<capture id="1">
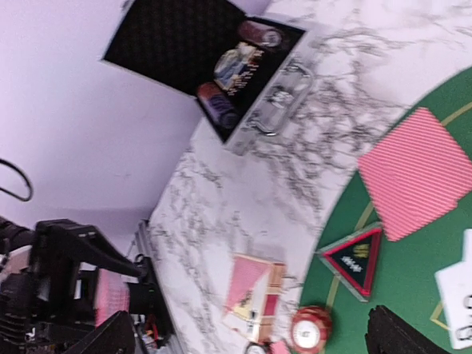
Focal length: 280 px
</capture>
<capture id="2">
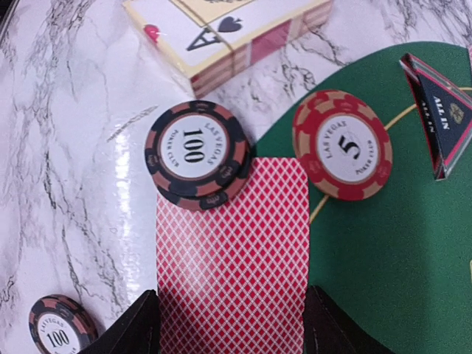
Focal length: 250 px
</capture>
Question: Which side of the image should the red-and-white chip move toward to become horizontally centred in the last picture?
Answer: Left.

